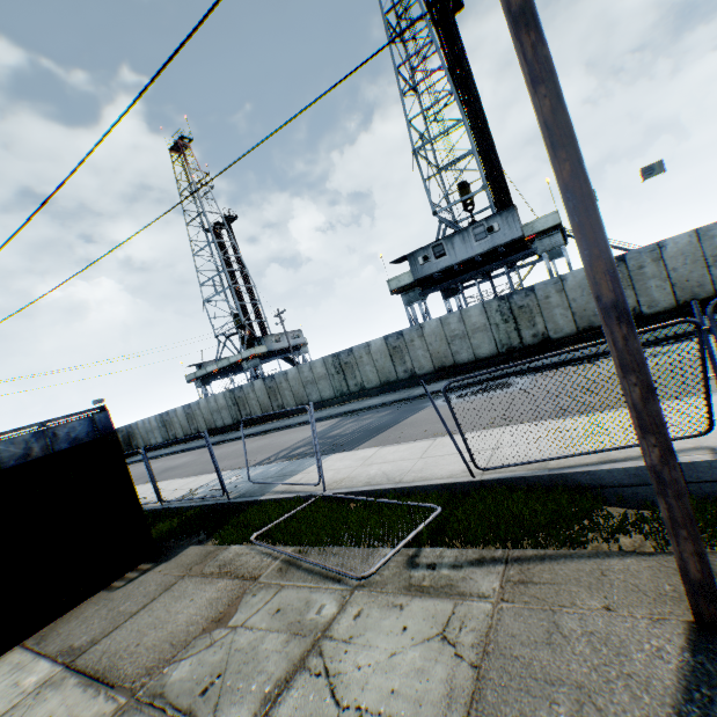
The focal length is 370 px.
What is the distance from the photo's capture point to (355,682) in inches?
138

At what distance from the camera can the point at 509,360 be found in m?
19.1

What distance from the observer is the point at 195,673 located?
4.34 metres

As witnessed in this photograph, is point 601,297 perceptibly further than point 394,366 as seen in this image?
No

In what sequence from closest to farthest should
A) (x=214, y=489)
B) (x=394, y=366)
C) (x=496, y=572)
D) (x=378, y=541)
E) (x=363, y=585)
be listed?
1. (x=496, y=572)
2. (x=363, y=585)
3. (x=378, y=541)
4. (x=214, y=489)
5. (x=394, y=366)

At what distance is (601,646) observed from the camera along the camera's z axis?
3084 mm

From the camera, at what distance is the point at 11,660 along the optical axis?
601cm

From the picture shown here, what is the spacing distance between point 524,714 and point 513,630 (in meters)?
0.78

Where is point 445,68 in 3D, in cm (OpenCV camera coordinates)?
(584, -1947, 2526)

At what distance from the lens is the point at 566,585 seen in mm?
3837

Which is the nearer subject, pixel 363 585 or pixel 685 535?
pixel 685 535

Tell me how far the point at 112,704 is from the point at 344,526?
3734 millimetres

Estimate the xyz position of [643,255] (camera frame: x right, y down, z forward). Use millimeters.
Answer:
(12070, -4336, 15769)

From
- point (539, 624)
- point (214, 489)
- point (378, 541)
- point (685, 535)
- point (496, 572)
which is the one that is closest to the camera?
point (685, 535)

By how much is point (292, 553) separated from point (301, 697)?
2801 mm

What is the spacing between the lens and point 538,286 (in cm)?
1795

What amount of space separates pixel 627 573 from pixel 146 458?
13.8m

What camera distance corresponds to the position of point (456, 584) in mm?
4382

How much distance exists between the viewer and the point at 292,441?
18324 mm

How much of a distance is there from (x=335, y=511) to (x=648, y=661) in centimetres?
568

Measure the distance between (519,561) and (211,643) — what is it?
4.08 metres

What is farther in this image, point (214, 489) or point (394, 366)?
point (394, 366)

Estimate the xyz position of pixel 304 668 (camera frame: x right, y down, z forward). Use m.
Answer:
(-0.58, 3.29, 3.88)
